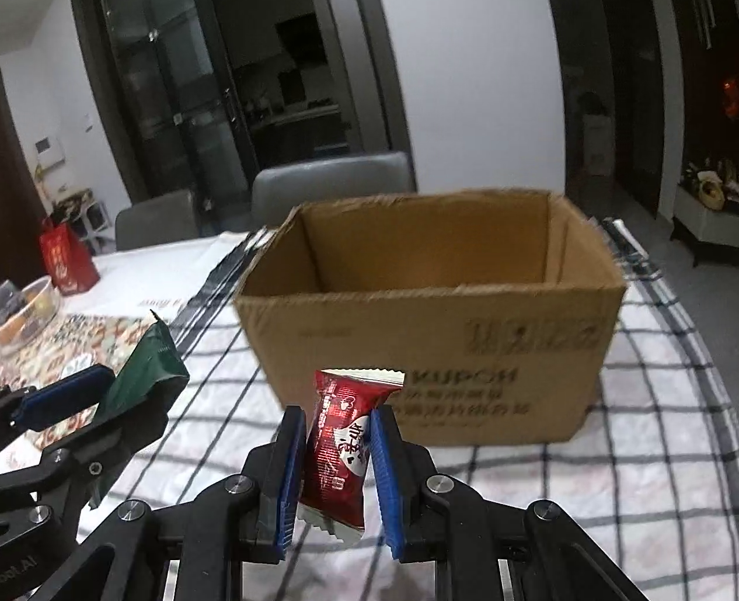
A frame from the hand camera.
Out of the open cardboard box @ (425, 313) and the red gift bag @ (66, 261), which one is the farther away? the red gift bag
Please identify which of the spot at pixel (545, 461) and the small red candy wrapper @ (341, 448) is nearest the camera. the small red candy wrapper @ (341, 448)
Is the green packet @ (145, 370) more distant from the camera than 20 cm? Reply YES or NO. NO
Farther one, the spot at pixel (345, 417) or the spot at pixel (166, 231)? the spot at pixel (166, 231)
